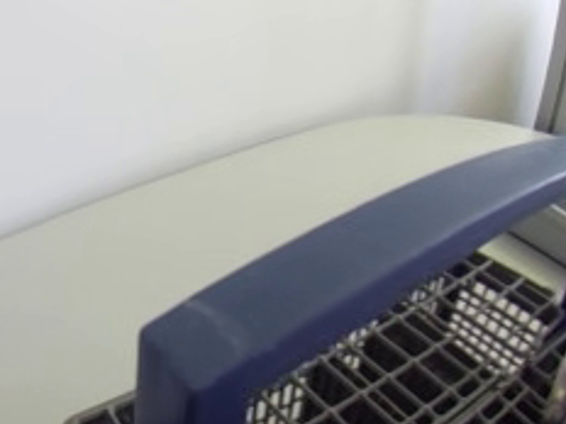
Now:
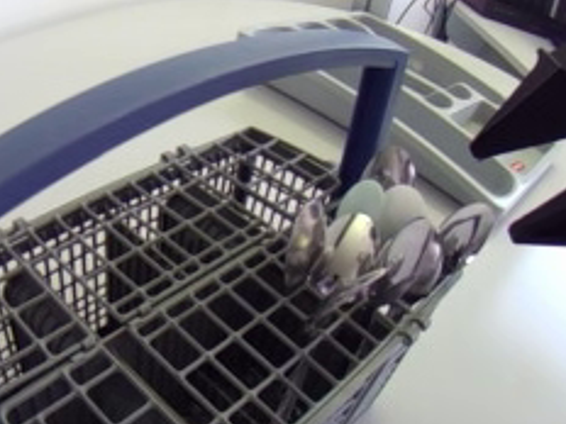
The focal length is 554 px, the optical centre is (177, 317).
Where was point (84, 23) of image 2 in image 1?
[289, 146]
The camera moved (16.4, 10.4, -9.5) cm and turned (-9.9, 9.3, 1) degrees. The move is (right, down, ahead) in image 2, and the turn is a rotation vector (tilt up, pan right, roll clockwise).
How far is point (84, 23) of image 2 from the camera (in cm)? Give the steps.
Match in image 1: (289, 146)
Lens distortion: too large to triangulate
Depth ~ 70.9 cm
